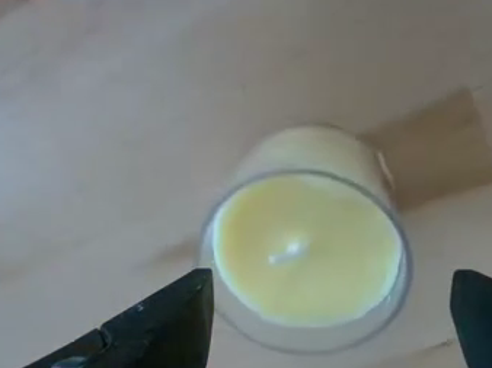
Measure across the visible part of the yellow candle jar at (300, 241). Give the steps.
True size ≈ 6.2 cm
Opposite edges: (269, 138), (333, 350)
Size in pixels = √((333 - 269)² + (350 - 138)²) = 221 px
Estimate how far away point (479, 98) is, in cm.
13.0
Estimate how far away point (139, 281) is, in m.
0.172
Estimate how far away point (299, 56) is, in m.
0.131
